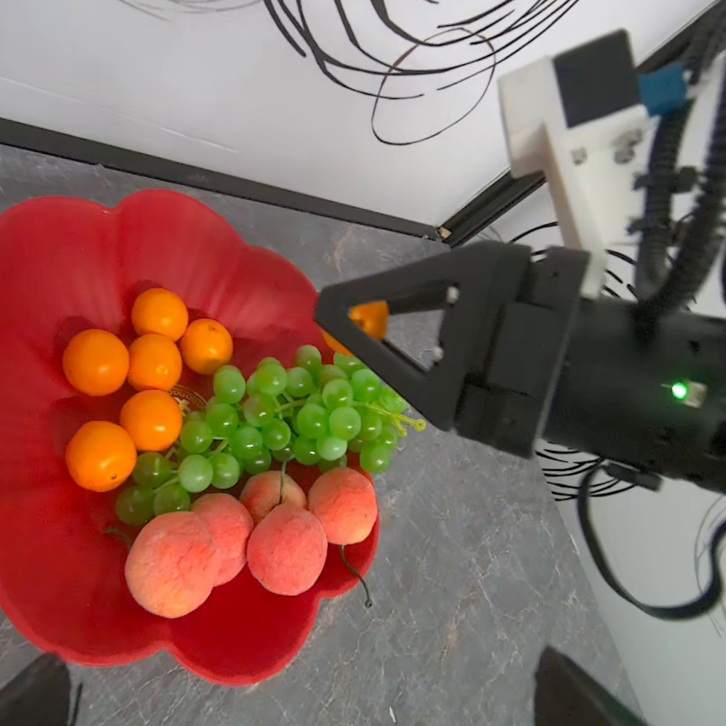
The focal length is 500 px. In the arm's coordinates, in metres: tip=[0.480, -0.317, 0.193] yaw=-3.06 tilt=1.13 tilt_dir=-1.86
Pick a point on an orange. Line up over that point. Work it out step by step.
Orange: at (98, 448)
Going straight down, the gripper lands at: (46, 699)
Gap right in the picture ≈ -0.007 m (measured in the arm's xy plane; from this camera angle, the point appears right of the landing spot)
Gap up in the picture ≈ 0.098 m
Picture right, in the arm's axes = (cos(yaw), sin(yaw)) = (cos(-3.06), sin(-3.06)) = (-0.997, -0.082)
Picture up, in the arm's axes = (-sin(yaw), cos(yaw)) = (0.082, -0.997)
Move = gap right × picture right + gap up × picture up = -0.007 × (-0.997, -0.082) + 0.098 × (0.082, -0.997) = (0.015, -0.097) m
New position = tip + move = (0.480, -0.317) + (0.015, -0.097) = (0.495, -0.414) m
Length of the move = √(0.015² + (-0.097)²) = 0.098 m
Lined up already (within 0.02 m)? 0.098 ≥ 0.02, so no
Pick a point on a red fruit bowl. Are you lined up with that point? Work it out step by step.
Red fruit bowl: at (68, 257)
Going straight down, the gripper lands at: (46, 699)
Gap right in the picture ≈ -0.044 m (measured in the arm's xy plane; from this camera angle, the point appears right of the landing spot)
Gap up in the picture ≈ 0.187 m
Picture right, in the arm's axes = (cos(yaw), sin(yaw)) = (cos(-3.06), sin(-3.06)) = (-0.997, -0.082)
Picture up, in the arm's axes = (-sin(yaw), cos(yaw)) = (0.082, -0.997)
Move = gap right × picture right + gap up × picture up = -0.044 × (-0.997, -0.082) + 0.187 × (0.082, -0.997) = (0.059, -0.183) m
New position = tip + move = (0.480, -0.317) + (0.059, -0.183) = (0.539, -0.500) m
Length of the move = √(0.059² + (-0.183)²) = 0.192 m
Lined up (within 0.02 m)? 0.192 ≥ 0.02, so no
